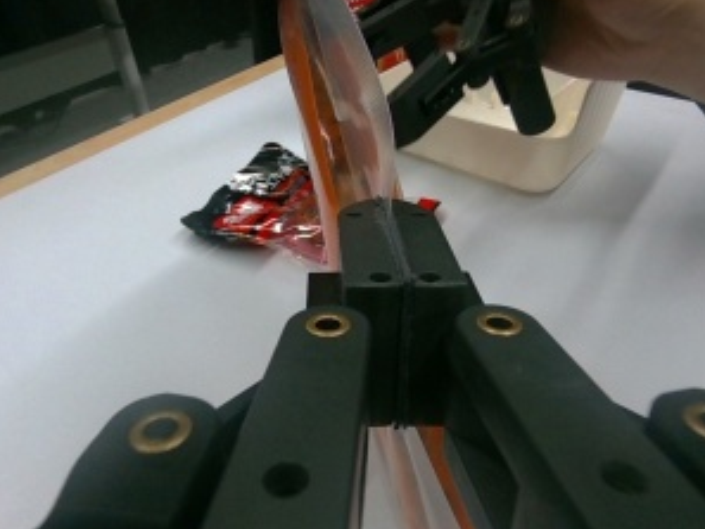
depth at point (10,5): 69.2 in
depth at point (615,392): 10.4 in
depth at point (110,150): 18.8 in
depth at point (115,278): 13.4 in
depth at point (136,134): 20.4 in
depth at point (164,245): 14.4 in
